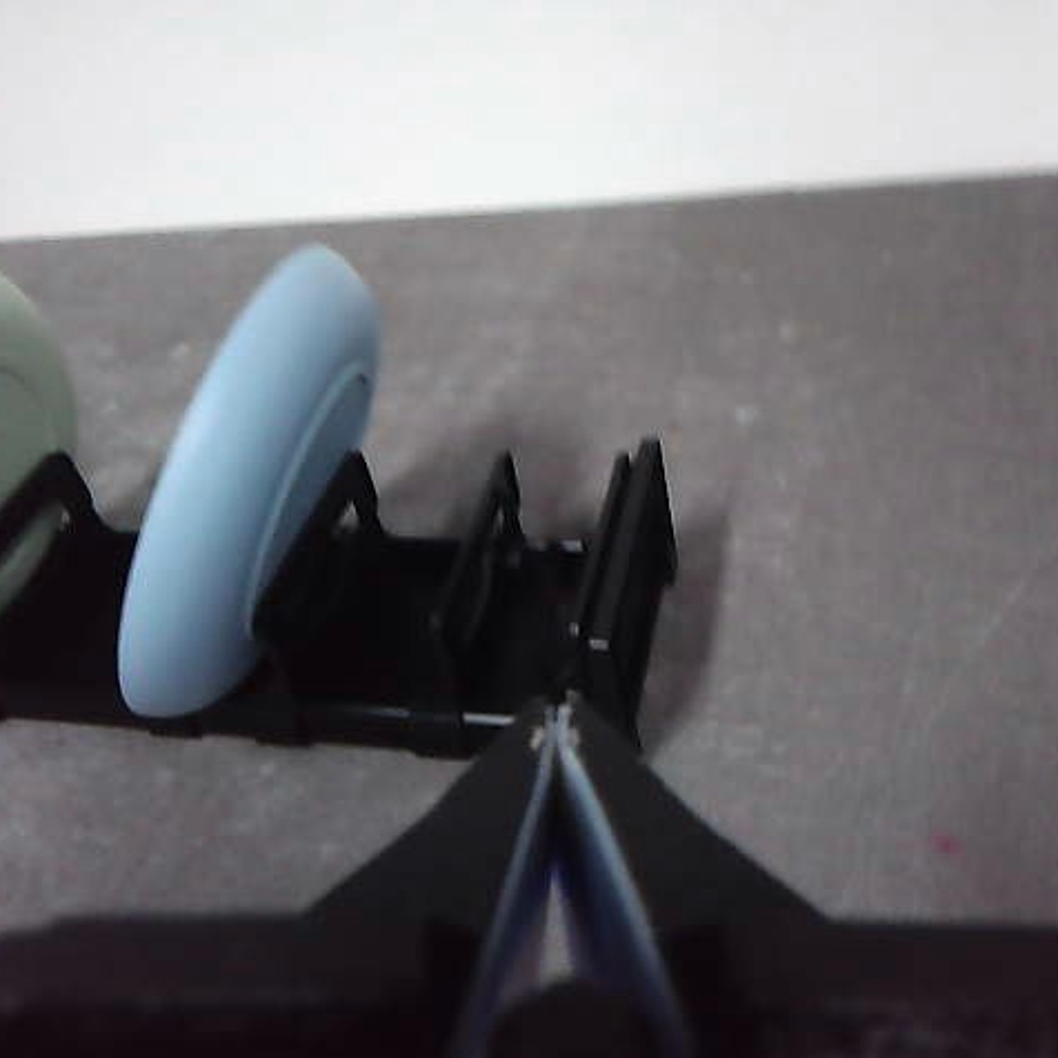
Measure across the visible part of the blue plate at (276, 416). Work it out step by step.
True size ≈ 18.1 cm
Edge pixels: (138, 713), (348, 266)
Size in the image = √((348 - 138)² + (713 - 266)²) = 494 px
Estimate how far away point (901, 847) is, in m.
0.351
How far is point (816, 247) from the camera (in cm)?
66.7
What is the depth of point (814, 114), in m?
0.707
